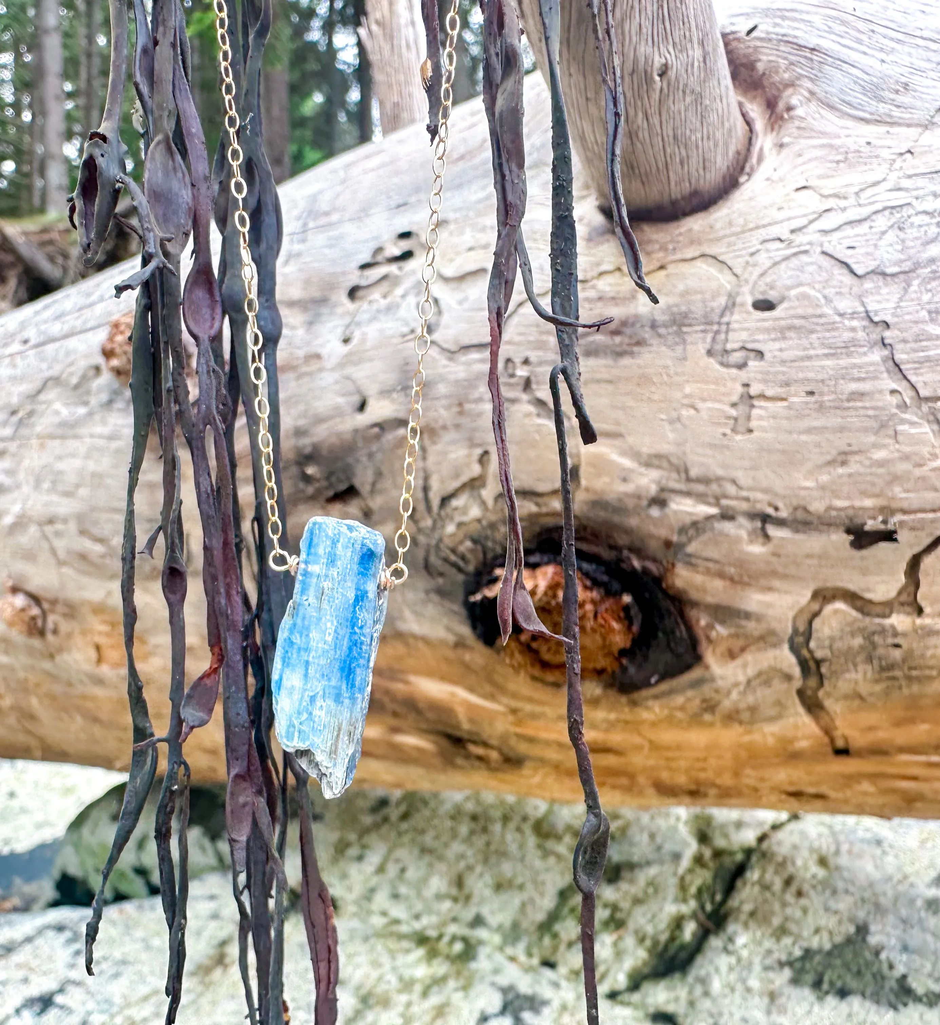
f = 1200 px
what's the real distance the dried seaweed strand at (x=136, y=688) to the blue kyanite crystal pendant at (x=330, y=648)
about 2.6 cm
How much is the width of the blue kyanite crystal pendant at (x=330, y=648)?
about 1.1 cm
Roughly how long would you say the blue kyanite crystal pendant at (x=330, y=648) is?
about 3.1 cm
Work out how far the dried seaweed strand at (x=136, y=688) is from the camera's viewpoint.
about 14.3 cm
